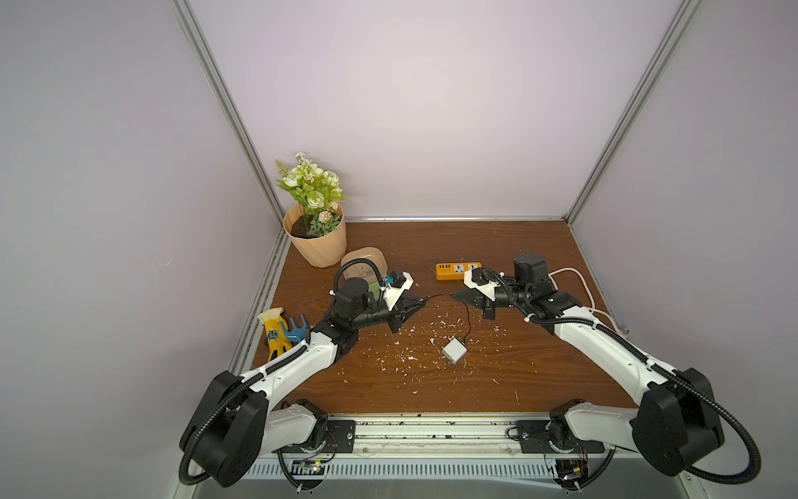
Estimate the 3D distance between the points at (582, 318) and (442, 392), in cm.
44.4
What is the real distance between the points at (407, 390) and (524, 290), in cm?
43.4
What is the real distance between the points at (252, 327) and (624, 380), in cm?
99.2
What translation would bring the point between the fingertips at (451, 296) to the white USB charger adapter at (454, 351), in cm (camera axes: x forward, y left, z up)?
11.3, -2.4, -17.6
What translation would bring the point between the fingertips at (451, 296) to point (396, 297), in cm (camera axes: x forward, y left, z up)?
-6.4, 13.5, 0.7
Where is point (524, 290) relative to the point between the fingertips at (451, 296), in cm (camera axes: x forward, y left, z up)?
-12.0, -13.6, 3.1
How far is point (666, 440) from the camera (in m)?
0.40
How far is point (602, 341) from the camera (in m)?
0.50
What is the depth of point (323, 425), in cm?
66.2
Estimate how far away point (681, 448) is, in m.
0.41
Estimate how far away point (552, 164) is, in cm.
107.1
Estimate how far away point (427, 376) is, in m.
0.84
